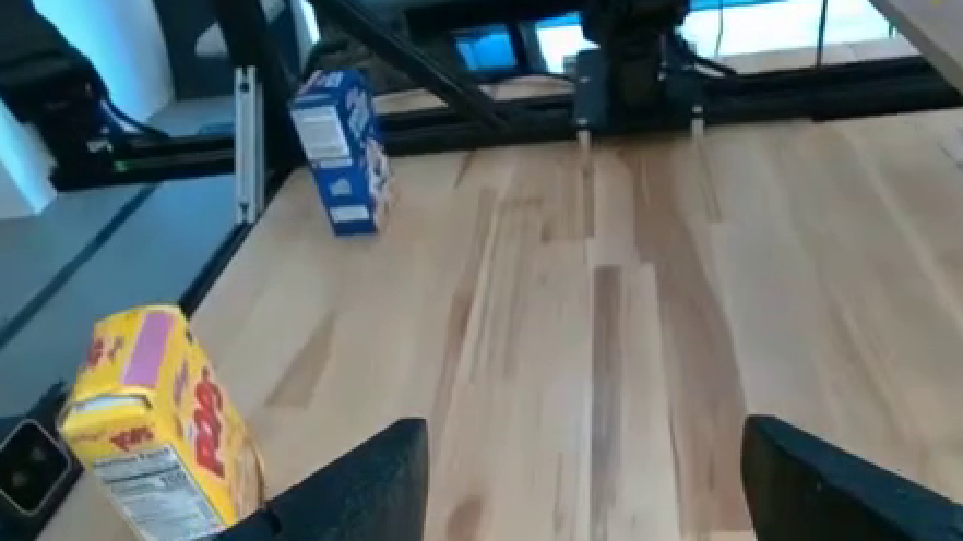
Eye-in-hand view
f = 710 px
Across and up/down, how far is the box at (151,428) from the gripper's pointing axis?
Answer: 16.9 cm left, 9.0 cm down.
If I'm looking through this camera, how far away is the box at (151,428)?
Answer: 29.6 cm.
